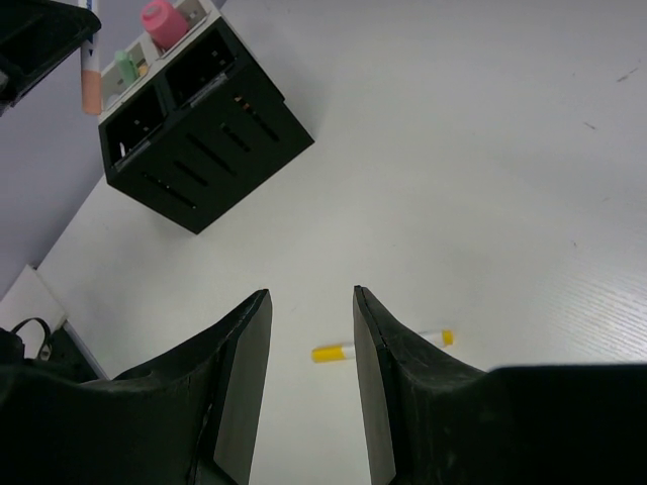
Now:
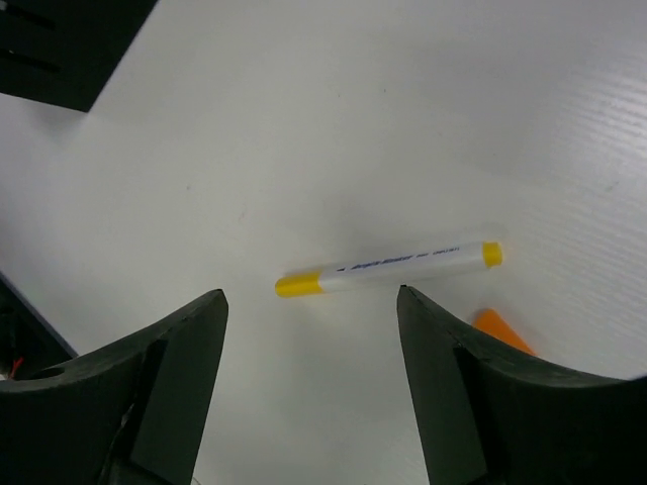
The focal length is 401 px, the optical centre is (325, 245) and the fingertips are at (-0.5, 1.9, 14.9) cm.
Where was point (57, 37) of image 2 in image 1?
[205, 189]
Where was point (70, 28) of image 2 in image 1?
[214, 186]
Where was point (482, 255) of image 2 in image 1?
[441, 336]
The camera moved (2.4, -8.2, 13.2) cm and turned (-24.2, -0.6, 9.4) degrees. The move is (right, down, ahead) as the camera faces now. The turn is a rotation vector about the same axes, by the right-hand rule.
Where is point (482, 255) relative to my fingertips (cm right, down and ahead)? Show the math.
In image 1: (441, 336)
Lens distortion: small
With the camera's turn undone = (441, 336) rotated by (24.2, 0.6, -9.4) degrees = (445, 144)
Disparity in y = 144 - 255 = -111 px
Pixels from centre = 144 - 245 = -101 px
Depth = (focal length · move down - pixels from centre · move ahead) / disparity = (401 · (-8.2) - (-101) · 13.2) / (-111) = (-3288.2 - (-1333.2)) / (-111) = -1955 / (-111) = 17.6 cm
Right of the camera = (x - centre x) · depth / focal length = (482 - 325) · 17.6 / 401 = 6.9 cm
Down from the camera = (y - centre y) · depth / focal length = (255 - 245) · 17.6 / 401 = 0.4 cm
From the fingertips = (right, down, depth) - fingertips = (6.9, 0.4, 17.6) - (-0.5, 1.9, 14.9) = (7.4, -1.5, 2.7) cm
If I closed now, would that point be between the fingertips? no
